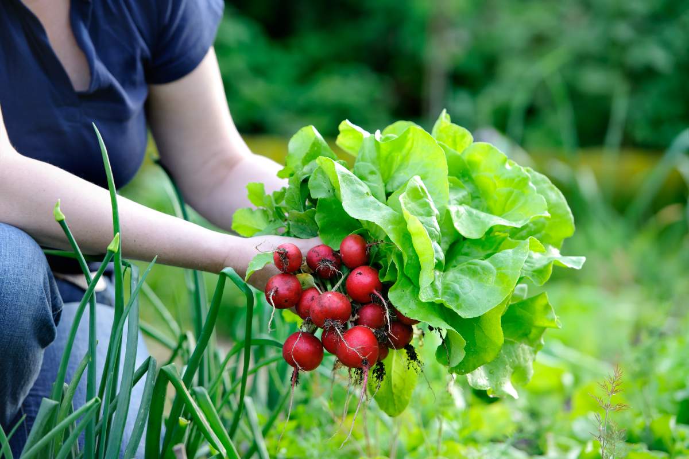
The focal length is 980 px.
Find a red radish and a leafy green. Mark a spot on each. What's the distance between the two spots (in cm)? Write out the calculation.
Red radish: at (357, 357), depth: about 83.4 cm
Leafy green: at (434, 237), depth: about 86.4 cm
Difference in the image plane: about 12.2 cm
Depth difference = 86.4 - 83.4 = 3.0 cm
Straight-line distance = sqrt(difference in the image plane^2 + depth difference^2) = sqrt(12.2^2 + 3.0^2) = 12.6 cm
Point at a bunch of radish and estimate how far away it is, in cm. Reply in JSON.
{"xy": [337, 308], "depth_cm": 84.1}
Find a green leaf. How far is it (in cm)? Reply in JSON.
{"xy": [371, 211], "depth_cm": 85.3}
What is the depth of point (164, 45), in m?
1.09
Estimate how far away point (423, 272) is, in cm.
83.7
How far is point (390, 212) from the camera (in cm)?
85.9
